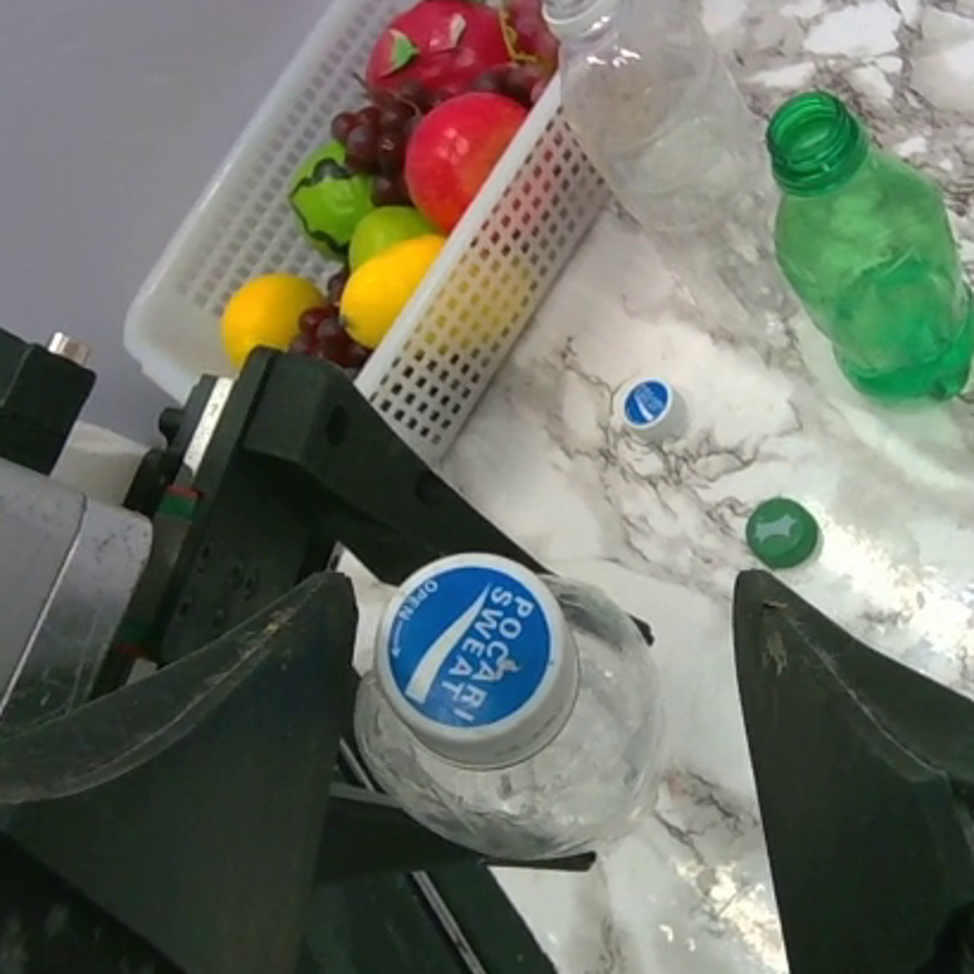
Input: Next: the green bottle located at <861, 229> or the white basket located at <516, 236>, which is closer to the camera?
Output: the green bottle
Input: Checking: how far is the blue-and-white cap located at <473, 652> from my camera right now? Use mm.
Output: 138 millimeters
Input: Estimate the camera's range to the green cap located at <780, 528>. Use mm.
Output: 407 millimeters
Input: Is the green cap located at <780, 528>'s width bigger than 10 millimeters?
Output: yes
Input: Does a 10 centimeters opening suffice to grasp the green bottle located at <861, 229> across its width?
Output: yes
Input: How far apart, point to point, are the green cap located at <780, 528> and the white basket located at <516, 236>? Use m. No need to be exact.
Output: 0.22 meters
